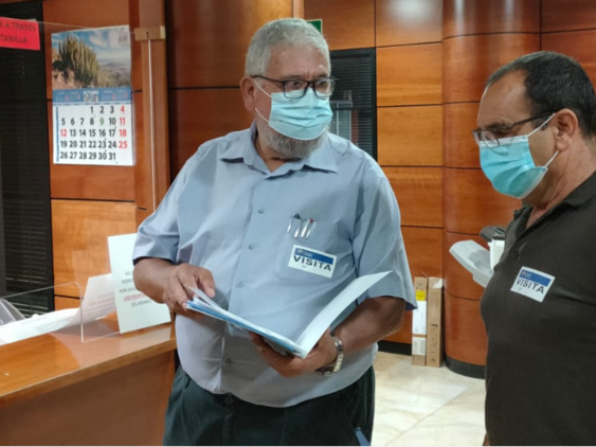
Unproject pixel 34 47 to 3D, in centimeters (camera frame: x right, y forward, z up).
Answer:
(-91, 261, 61)

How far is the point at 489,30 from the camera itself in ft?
15.8

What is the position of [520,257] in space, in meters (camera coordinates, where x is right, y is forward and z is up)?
(0.44, 1.44, -0.07)

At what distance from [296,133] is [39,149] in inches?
50.9

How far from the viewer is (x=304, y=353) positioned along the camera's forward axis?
1467 mm

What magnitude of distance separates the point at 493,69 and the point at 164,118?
105 inches

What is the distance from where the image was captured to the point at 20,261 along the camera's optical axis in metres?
2.62

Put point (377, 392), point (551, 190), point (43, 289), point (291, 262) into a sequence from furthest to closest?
point (377, 392)
point (43, 289)
point (291, 262)
point (551, 190)

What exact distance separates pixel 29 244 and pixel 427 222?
350cm

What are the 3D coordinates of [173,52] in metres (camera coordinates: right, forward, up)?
(-0.50, 2.96, 0.68)

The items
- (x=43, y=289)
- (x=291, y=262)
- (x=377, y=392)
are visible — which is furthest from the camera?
(x=377, y=392)

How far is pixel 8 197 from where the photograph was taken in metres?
2.55

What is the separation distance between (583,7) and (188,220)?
12.5ft

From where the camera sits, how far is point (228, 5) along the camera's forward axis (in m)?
2.87

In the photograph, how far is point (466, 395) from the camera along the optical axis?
4.83 metres

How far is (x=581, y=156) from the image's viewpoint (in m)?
1.42

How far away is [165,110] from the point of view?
9.73 ft

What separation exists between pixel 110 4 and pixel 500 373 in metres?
2.28

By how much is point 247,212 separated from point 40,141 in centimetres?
124

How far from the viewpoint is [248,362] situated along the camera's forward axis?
1806mm

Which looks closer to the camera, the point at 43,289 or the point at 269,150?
the point at 269,150

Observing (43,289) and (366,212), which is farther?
(43,289)
